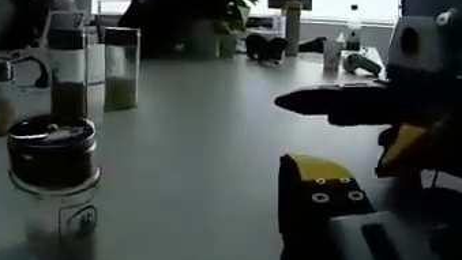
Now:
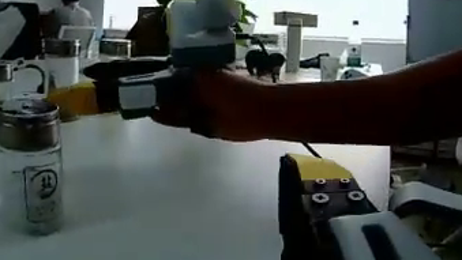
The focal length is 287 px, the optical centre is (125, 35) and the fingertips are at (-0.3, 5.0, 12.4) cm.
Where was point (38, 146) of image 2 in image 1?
[75, 179]
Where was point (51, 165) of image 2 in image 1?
[90, 200]
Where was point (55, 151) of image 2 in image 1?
[92, 185]
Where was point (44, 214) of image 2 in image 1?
[82, 254]
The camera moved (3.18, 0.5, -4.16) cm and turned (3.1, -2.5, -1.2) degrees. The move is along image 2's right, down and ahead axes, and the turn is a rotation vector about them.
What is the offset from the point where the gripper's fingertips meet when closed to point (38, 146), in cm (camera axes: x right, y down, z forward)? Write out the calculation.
Match in image 1: (75, 179)
Lens distortion: large, but it has little effect on this depth
With the camera's turn undone = (75, 179) rotated by (-3.1, 2.5, 1.2) degrees = (83, 197)
Shift in y = 197 − 146 = 51 px
Pixels from centre = 197 − 35 = 162 px
Depth = (focal length × move down − pixels from centre × move ahead) / shift = (287 × 0.5 − 162 × (-4.16)) / 51 = (143.5 − (-673.92)) / 51 = 817.42 / 51 = 16.0 cm
Right of the camera ≈ -5.3 cm
Down from the camera ≈ 6.8 cm
Offset = (right, down, depth) − fingertips = (-5.3, 6.8, 16.0) − (-0.3, 5.0, 12.4) = (-5.0, 1.8, 3.6) cm
Would closing now pinch that exact spot? no
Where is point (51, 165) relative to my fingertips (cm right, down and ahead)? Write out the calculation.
Match in image 1: (90, 200)
Lens distortion: large, but it has little effect on this depth
With the camera's turn undone = (90, 200) rotated by (-3.1, 2.5, 1.2) degrees = (98, 220)
Shift in y = 220 − 165 = 55 px
Pixels from centre = 220 − 35 = 185 px
Depth = (focal length × move down − pixels from centre × move ahead) / shift = (287 × 0.5 − 185 × (-4.16)) / 55 = (143.5 − (-769.6)) / 55 = 913.1 / 55 = 16.6 cm
Right of the camera ≈ -4.8 cm
Down from the camera ≈ 8.3 cm
Offset = (right, down, depth) − fingertips = (-4.8, 8.3, 16.6) − (-0.3, 5.0, 12.4) = (-4.5, 3.3, 4.2) cm
Would closing now pinch that exact spot? no
